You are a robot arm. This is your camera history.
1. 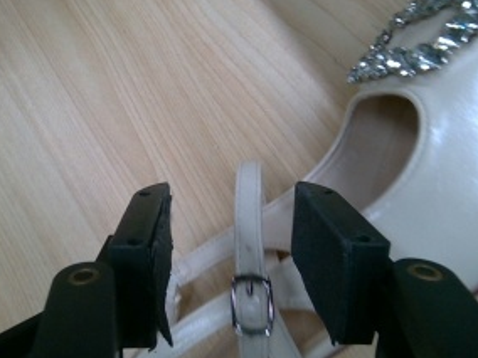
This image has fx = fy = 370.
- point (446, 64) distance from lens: 13 centimetres
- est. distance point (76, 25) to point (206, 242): 14 centimetres
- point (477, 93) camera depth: 13 centimetres
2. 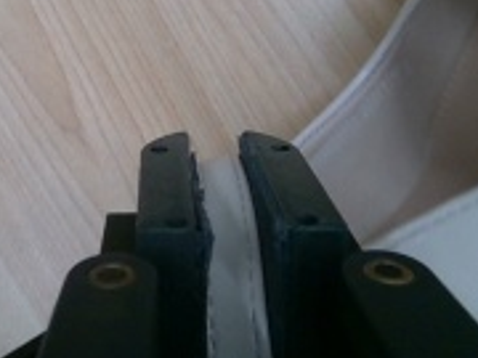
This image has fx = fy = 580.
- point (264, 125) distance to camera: 17 centimetres
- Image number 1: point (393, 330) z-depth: 7 centimetres
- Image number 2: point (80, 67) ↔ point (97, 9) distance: 2 centimetres
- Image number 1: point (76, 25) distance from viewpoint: 19 centimetres
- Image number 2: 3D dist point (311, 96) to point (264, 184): 9 centimetres
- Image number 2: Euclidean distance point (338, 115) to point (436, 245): 8 centimetres
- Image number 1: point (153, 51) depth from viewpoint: 19 centimetres
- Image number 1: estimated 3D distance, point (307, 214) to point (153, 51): 14 centimetres
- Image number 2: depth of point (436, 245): 9 centimetres
